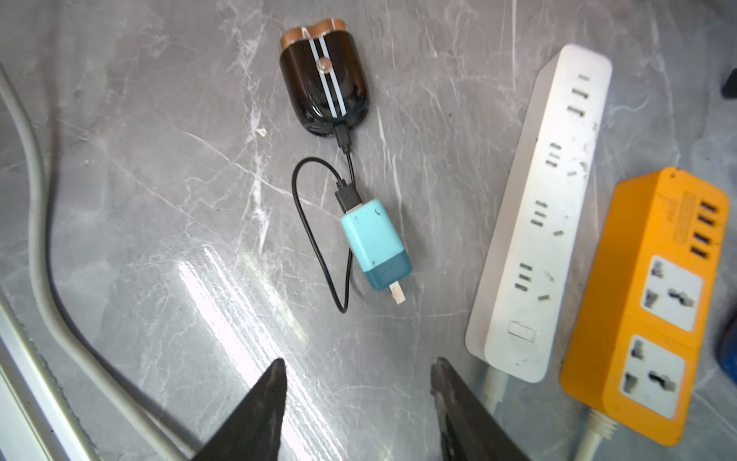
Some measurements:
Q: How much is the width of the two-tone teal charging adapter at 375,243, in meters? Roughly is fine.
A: Approx. 0.03m
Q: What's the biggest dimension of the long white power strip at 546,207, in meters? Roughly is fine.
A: Approx. 0.23m
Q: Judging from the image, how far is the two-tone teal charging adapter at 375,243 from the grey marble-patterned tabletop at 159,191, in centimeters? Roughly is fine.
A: Approx. 16cm
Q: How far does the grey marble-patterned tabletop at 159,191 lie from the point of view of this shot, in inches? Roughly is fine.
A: Approx. 7in
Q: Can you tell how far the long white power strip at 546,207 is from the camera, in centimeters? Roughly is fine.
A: Approx. 17cm
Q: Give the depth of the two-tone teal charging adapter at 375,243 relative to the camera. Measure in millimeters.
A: Approx. 145mm
